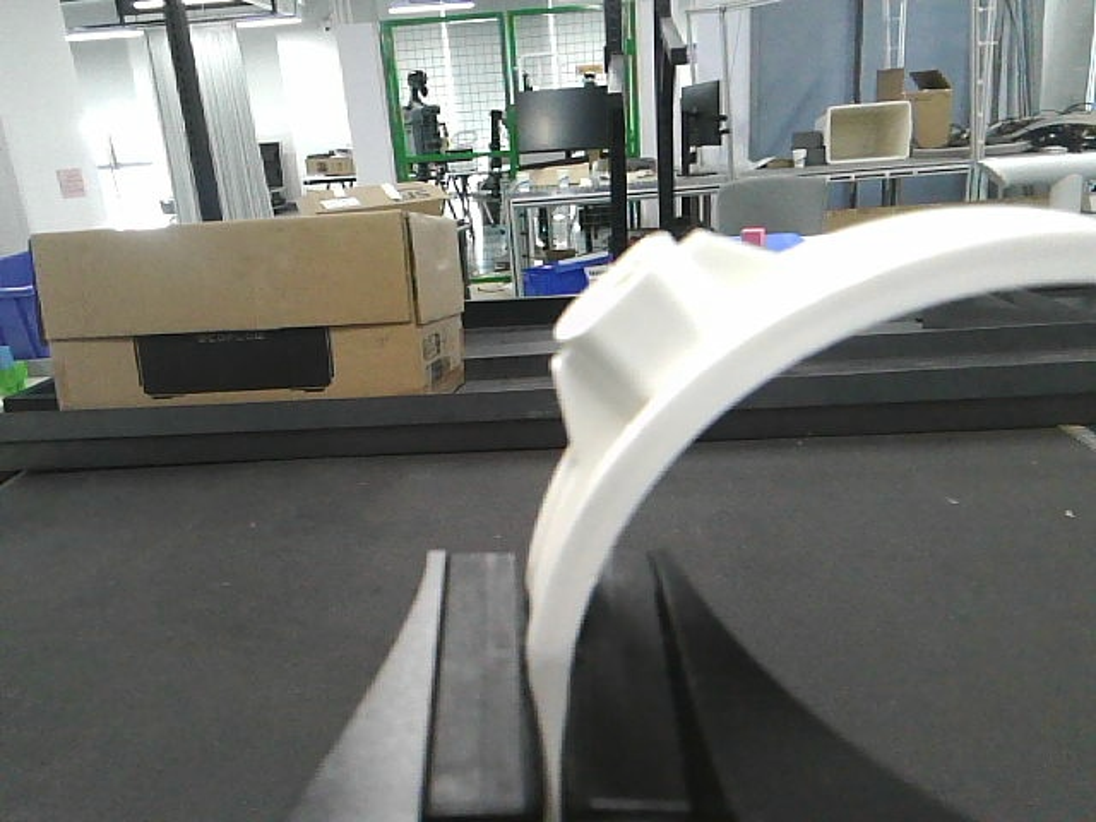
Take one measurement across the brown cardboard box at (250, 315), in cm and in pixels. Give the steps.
True size: about 21.5 cm
Edge pixels: (245, 221), (256, 400)
Apparent size = sqrt((256 - 245)^2 + (400 - 221)^2) = 179 px
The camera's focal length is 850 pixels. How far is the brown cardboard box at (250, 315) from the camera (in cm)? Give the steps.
Distance = focal length * true size / apparent size = 850 * 21.5 / 179 = 102.1 cm
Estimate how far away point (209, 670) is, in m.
0.65
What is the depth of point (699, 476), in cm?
89.6
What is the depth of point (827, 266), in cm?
8.2
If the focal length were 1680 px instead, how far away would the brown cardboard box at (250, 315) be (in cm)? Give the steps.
Distance = focal length * true size / apparent size = 1680 * 21.5 / 179 = 201.8 cm
